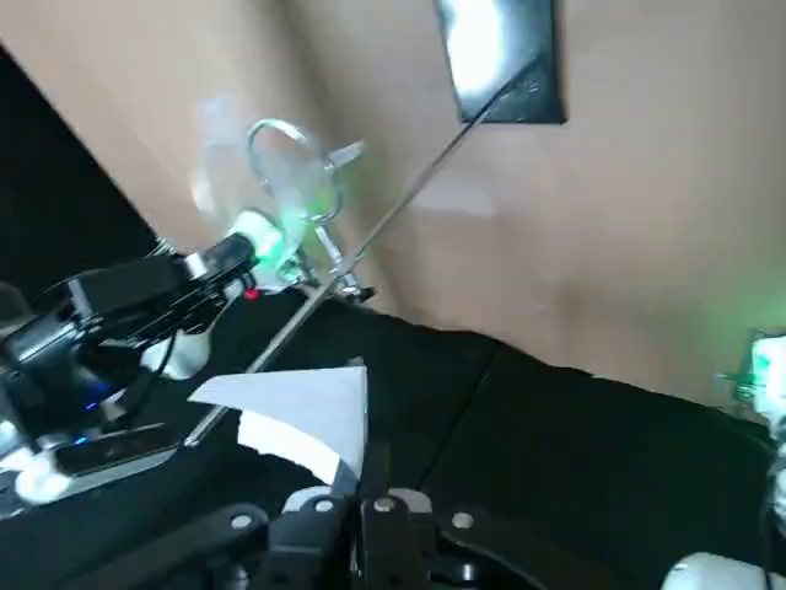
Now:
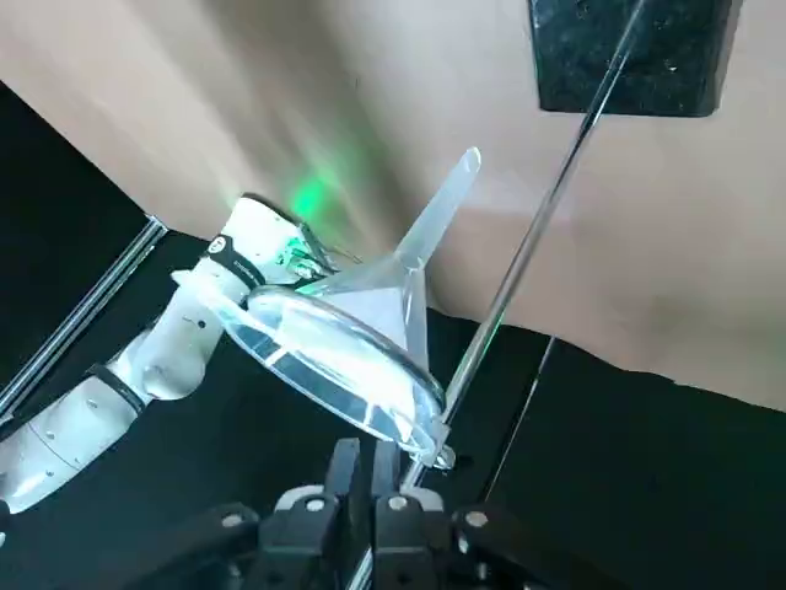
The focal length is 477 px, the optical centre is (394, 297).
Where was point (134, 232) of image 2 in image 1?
[144, 251]
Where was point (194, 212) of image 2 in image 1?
[201, 230]
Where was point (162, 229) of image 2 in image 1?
[171, 250]
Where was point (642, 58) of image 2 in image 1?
[515, 81]
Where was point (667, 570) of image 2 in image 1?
[575, 529]
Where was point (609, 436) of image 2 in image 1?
[536, 421]
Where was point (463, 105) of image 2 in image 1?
[412, 121]
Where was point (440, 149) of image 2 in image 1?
[398, 158]
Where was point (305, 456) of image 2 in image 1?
hidden
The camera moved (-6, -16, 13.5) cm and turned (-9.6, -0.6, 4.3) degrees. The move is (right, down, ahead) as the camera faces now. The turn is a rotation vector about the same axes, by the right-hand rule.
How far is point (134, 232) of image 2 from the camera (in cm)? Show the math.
Match in image 1: (144, 251)
Lens distortion: small
With the camera's turn undone = (144, 251) rotated by (9.6, 0.6, -4.3) degrees = (138, 188)
Shift in y = 188 - 232 = -44 px
Pixels from centre = 188 - 297 = -109 px
Depth = (focal length · move down - pixels from centre · move ahead) / shift = (477 · (-16) - (-109) · 13.5) / (-44) = (-7632 - (-1471.5)) / (-44) = -6160.5 / (-44) = 140.0 cm
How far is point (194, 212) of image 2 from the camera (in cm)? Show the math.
Match in image 1: (201, 230)
Lens distortion: small
With the camera's turn undone = (201, 230) rotated by (9.6, 0.6, -4.3) degrees = (192, 162)
Shift in y = 162 - 212 = -50 px
Pixels from centre = 162 - 297 = -135 px
Depth = (focal length · move down - pixels from centre · move ahead) / shift = (477 · (-16) - (-135) · 13.5) / (-50) = (-7632 - (-1822.5)) / (-50) = -5809.5 / (-50) = 116.2 cm
